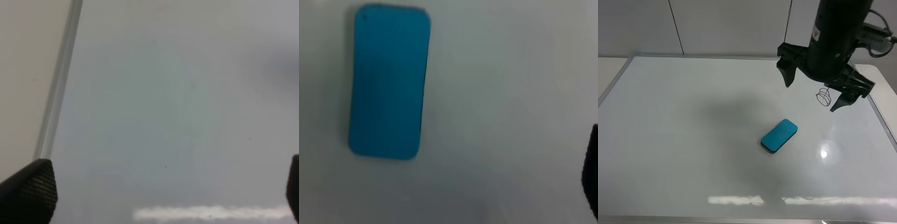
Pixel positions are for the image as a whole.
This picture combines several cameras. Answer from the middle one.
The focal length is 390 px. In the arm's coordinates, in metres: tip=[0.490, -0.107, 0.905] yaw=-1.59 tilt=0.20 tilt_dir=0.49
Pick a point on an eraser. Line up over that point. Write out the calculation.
Eraser: at (390, 80)
Where the gripper would land: (441, 67)
Gap right in the image ≈ -0.032 m
Gap up in the image ≈ -0.005 m
Image right, in the arm's axes = (cos(yaw), sin(yaw)) = (cos(-1.59), sin(-1.59)) = (-0.019, -1.000)
Image up, in the arm's axes = (-sin(yaw), cos(yaw)) = (1.000, -0.019)
Move = gap right × image right + gap up × image up = -0.032 × (-0.019, -1.000) + (-0.005) × (1.000, -0.019) = (-0.004, 0.032) m
Target = tip + move = (0.490, -0.107) + (-0.004, 0.032) = (0.486, -0.075) m
Distance to move = √((-0.004)² + 0.032²) = 0.032 m
Lined up before moving (within 0.02 m)? 0.032 ≥ 0.02, so no
